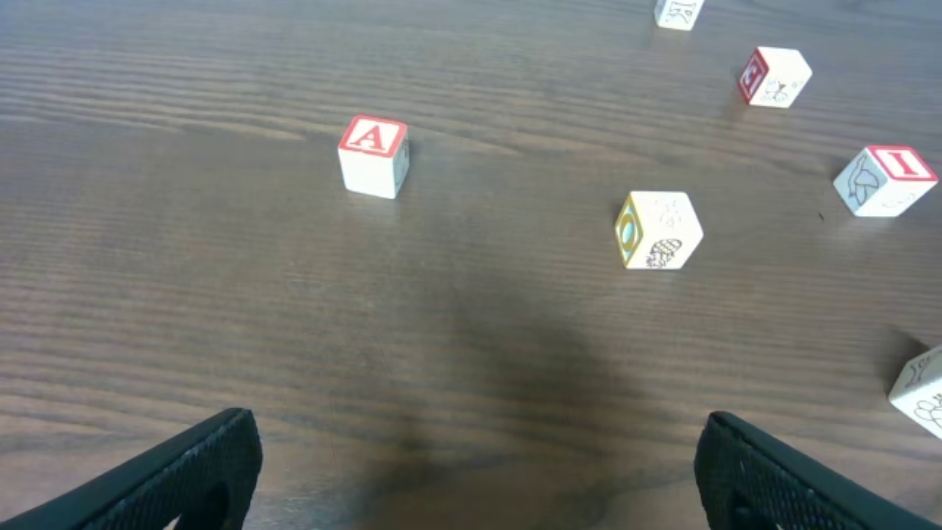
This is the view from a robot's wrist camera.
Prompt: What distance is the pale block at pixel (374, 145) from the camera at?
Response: 251 mm

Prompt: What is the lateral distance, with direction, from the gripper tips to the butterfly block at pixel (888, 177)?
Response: 233 mm right

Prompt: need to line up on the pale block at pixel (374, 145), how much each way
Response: 53 mm left / 19 mm up

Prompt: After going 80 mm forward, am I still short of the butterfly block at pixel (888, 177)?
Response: Yes

